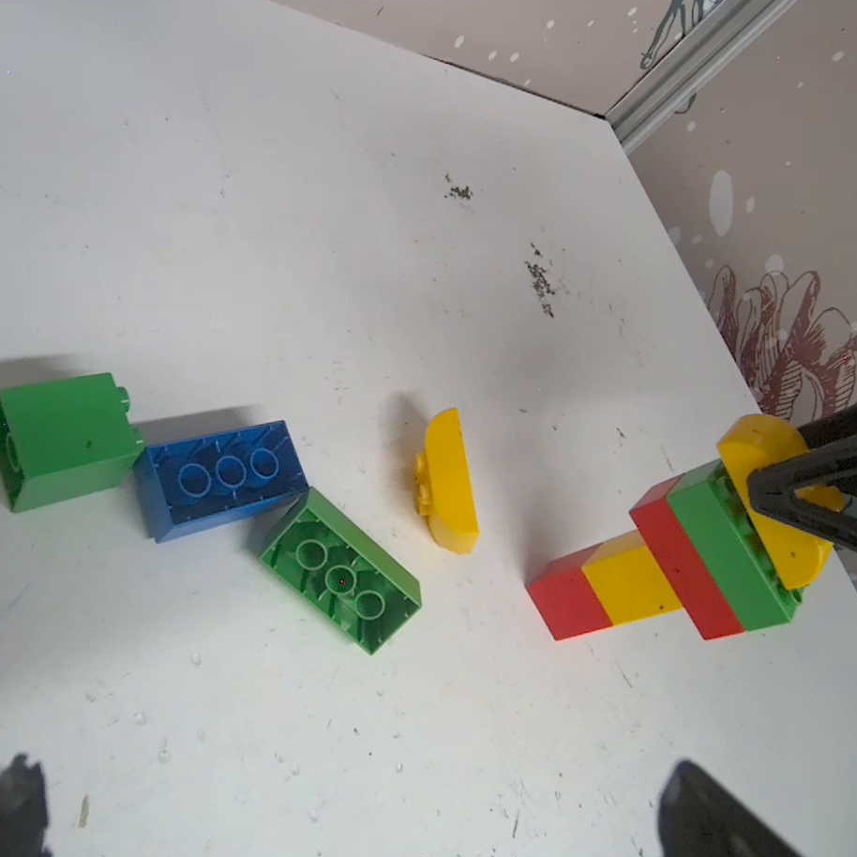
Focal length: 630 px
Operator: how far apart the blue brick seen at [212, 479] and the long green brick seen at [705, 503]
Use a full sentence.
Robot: Taking depth into account, the blue brick seen at [212, 479] and the long green brick seen at [705, 503] are 0.209m apart.
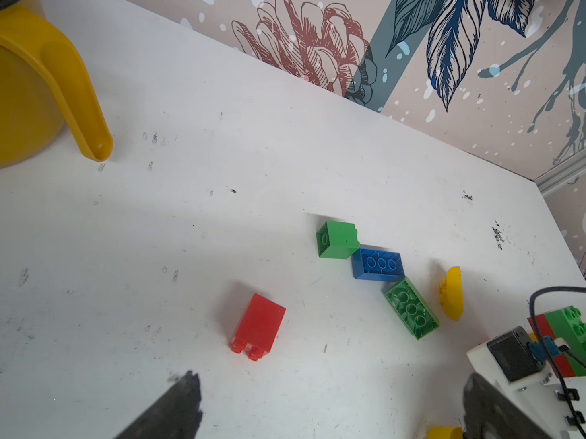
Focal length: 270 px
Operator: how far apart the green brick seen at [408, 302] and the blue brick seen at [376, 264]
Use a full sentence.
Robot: Taking depth into account, the green brick seen at [408, 302] and the blue brick seen at [376, 264] are 0.059m apart.
